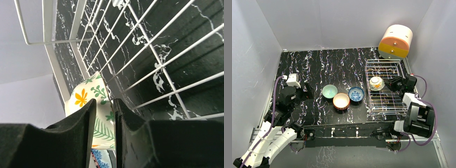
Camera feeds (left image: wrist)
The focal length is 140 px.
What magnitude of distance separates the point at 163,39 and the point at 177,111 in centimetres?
9.4

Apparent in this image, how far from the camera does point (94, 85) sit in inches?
6.30

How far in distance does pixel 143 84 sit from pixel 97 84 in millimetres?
92

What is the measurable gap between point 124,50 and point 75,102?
13.0 centimetres

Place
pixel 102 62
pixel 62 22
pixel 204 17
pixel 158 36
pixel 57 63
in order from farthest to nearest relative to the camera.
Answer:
pixel 62 22
pixel 102 62
pixel 57 63
pixel 158 36
pixel 204 17

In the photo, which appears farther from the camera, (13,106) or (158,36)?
(13,106)

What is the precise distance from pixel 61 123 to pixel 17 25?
24.62 inches

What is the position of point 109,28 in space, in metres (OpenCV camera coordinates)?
(-0.006, -0.109, 0.263)

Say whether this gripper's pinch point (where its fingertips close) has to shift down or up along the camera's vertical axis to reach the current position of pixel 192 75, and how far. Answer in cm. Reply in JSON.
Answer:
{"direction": "up", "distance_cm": 2.8}

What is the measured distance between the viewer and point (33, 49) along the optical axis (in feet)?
2.274

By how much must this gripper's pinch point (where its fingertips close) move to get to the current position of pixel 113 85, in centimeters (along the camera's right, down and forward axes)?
(1.2, -1.7, 15.0)

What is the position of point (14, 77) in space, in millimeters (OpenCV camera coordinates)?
(-616, -49, 855)

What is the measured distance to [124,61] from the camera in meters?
0.248

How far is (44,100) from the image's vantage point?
939 millimetres

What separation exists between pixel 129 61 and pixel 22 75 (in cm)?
87.5

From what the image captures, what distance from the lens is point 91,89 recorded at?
0.525 feet

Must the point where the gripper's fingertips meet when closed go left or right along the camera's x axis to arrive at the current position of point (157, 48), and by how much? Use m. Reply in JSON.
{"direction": "right", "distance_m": 0.068}

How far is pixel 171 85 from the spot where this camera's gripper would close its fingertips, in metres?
0.091

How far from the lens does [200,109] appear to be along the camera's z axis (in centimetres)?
15.4

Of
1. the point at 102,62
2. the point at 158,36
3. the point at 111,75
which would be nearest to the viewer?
the point at 158,36

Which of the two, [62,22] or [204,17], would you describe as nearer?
[204,17]

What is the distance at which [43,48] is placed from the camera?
71.9 centimetres

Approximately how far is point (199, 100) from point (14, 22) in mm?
647

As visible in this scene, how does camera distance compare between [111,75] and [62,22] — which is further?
[62,22]

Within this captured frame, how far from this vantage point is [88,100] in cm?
15.7

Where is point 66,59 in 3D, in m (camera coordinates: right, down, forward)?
(-0.188, -0.106, 0.568)

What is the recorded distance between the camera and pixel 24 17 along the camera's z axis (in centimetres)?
51.4
